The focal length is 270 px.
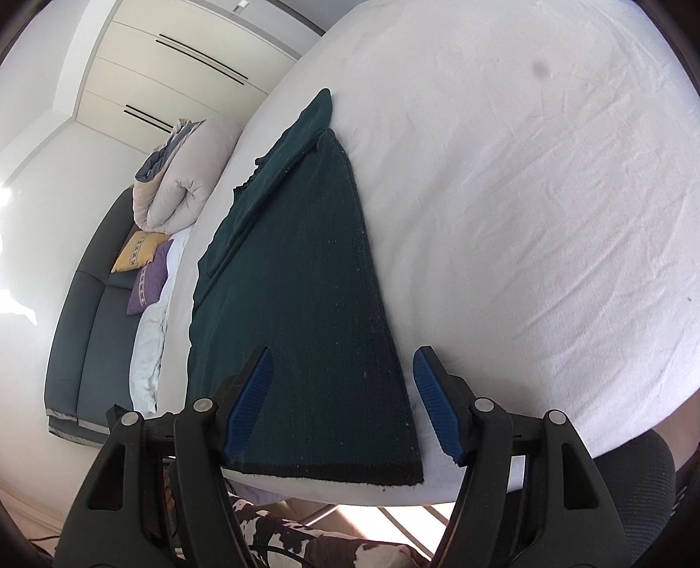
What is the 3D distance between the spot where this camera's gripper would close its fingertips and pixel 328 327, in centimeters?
6.4

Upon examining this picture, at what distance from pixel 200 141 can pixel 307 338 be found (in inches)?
60.62

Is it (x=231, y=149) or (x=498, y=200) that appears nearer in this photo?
(x=498, y=200)

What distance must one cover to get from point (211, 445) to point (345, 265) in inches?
6.14

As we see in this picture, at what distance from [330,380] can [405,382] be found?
5.7 cm

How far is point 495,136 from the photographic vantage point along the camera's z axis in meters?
0.14

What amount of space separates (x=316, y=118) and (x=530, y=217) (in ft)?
1.18

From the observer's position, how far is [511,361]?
0.326 feet

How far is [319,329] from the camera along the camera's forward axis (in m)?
0.20

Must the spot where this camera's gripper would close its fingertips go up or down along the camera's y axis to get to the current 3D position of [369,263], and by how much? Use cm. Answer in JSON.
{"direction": "up", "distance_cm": 4.9}

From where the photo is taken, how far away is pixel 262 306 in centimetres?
28.7

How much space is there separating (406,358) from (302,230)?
7.12 inches

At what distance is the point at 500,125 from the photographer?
0.446 feet

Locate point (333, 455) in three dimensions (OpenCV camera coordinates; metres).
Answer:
(-0.007, 0.110, 0.147)

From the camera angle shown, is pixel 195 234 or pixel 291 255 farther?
pixel 195 234

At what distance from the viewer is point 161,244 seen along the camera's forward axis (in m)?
1.35

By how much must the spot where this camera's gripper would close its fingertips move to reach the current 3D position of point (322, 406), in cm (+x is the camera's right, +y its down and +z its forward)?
(-1.5, 4.7, 4.0)

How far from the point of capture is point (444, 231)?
0.15 metres

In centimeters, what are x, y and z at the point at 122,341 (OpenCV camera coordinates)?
(-133.3, 35.4, 120.6)

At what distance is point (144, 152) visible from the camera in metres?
2.10

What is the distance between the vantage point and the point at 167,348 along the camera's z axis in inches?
34.83

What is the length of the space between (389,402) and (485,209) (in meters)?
0.12

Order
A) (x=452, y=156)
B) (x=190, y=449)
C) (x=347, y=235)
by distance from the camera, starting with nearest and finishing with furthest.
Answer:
(x=190, y=449) < (x=452, y=156) < (x=347, y=235)

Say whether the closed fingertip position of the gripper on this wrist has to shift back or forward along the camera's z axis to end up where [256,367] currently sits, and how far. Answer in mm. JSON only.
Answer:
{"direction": "back", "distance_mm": 29}

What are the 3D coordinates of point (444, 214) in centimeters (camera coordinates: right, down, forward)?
(6.1, -4.1, 15.3)

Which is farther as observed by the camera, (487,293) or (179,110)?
(179,110)

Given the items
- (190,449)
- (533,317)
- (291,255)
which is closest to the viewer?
(190,449)
